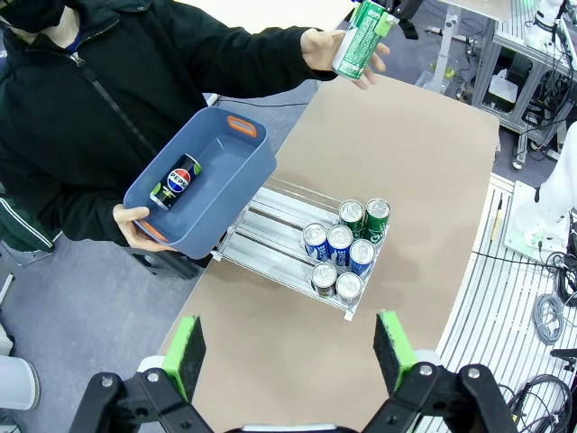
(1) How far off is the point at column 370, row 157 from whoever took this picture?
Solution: From where the picture was taken, the point at column 370, row 157 is about 0.875 m away.
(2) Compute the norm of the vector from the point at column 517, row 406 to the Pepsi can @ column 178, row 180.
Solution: Taking depth into account, the point at column 517, row 406 and the Pepsi can @ column 178, row 180 are 1.031 m apart.
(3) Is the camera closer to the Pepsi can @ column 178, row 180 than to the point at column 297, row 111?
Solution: yes
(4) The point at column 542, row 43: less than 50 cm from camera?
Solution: no
